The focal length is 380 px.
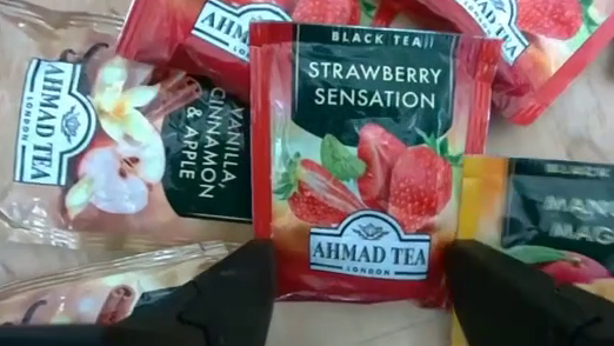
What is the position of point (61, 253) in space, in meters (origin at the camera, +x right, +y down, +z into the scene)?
(-0.067, 0.022, 0.106)

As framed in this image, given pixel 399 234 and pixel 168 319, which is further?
pixel 399 234

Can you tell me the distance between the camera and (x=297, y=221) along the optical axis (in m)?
0.093

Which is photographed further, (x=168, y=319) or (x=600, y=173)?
(x=600, y=173)

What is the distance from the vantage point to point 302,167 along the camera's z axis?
91mm

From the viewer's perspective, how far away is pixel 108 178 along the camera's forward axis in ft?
0.328

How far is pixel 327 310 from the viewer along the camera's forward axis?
4.13 inches

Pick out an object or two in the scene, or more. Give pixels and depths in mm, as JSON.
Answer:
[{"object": "red Strawberry Sensation sachet", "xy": [375, 145], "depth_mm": 88}]

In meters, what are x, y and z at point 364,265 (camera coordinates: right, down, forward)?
(0.014, 0.023, 0.092)

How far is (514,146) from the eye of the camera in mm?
107

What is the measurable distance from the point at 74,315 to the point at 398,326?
0.085 meters

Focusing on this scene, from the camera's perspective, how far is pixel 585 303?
6.2 centimetres

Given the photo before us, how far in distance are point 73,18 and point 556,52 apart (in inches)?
5.49

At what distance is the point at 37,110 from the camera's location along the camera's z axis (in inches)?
4.14

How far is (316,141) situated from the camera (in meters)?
0.090

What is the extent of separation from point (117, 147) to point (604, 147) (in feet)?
0.449
